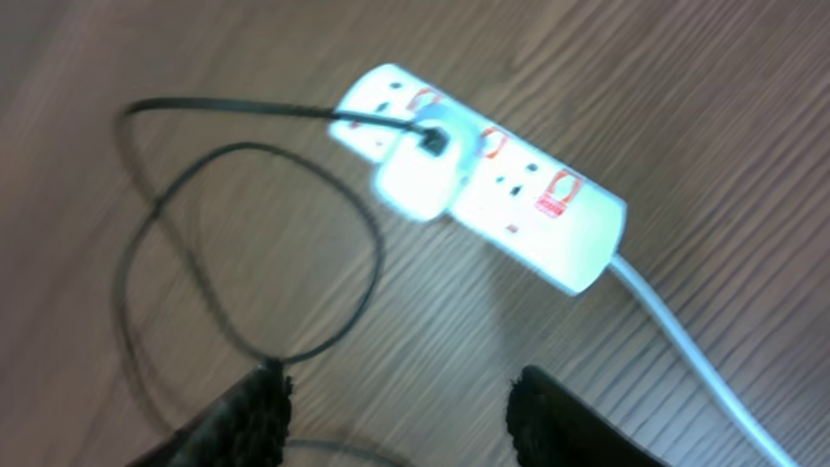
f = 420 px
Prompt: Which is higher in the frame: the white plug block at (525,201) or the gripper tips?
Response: the white plug block at (525,201)

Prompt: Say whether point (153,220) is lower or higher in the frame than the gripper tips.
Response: higher

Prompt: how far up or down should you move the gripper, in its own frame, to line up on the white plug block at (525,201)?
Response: down by 2.3 cm

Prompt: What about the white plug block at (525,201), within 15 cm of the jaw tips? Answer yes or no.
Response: no

